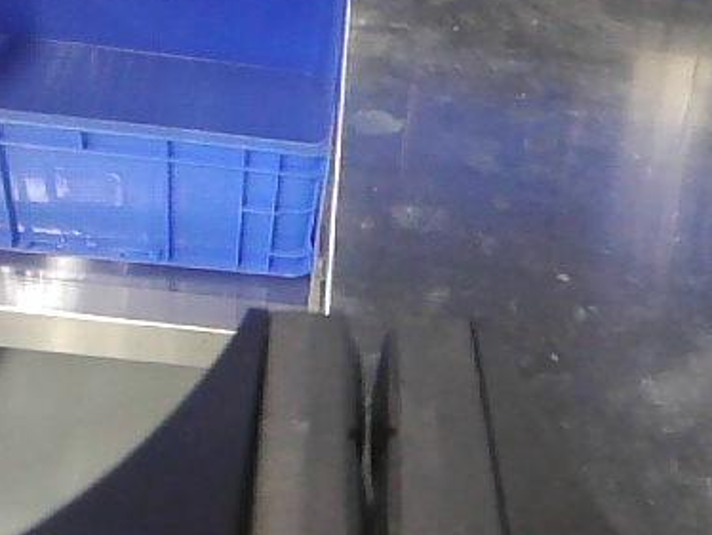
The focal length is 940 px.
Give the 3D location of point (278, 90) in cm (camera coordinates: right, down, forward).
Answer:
(-8.8, -20.1, 105.7)

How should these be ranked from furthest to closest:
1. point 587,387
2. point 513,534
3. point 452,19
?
point 452,19
point 587,387
point 513,534

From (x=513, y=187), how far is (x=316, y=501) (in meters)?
0.339

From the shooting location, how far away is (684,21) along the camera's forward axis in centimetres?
52.1

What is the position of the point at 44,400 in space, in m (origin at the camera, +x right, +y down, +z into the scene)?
(-0.397, 0.168, 1.226)

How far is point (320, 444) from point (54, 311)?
76.6 cm

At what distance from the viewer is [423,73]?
0.461 metres

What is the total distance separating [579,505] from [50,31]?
1069 millimetres

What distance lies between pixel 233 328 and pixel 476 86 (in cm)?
43.2

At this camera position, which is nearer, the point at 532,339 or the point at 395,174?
the point at 532,339

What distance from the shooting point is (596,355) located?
361mm

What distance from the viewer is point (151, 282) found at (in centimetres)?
85.2

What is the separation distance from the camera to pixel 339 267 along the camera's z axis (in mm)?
371

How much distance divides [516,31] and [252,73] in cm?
62.1

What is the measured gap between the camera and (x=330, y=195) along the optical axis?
0.406 metres

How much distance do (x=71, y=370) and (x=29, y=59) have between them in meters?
0.429

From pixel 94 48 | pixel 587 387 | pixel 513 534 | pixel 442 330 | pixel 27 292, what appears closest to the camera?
pixel 513 534

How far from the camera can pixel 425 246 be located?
384 millimetres

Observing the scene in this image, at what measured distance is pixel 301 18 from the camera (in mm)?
1032

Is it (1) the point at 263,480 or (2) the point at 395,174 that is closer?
(1) the point at 263,480

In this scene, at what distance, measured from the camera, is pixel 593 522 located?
8.5 cm

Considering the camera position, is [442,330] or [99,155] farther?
[99,155]

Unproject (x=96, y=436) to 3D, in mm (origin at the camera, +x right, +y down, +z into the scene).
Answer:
(-324, 209, 1203)
